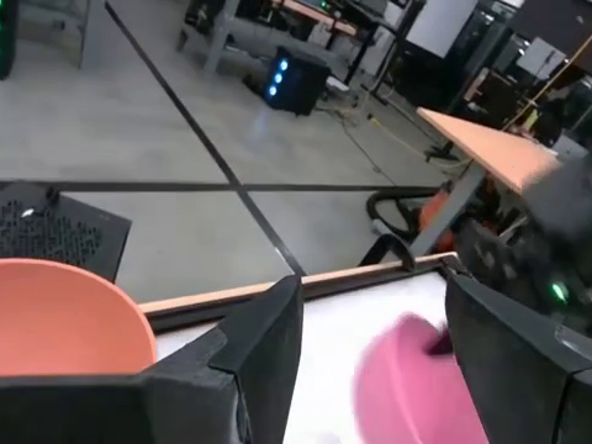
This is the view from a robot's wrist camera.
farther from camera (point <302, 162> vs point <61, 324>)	Point <302, 162>
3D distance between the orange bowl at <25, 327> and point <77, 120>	2.28 m
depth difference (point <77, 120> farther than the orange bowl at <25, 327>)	1.97 m
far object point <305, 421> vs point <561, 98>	Point <561, 98>
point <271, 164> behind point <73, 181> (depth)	0.97 m
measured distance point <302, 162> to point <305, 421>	2.76 m
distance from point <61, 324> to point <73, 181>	1.77 m
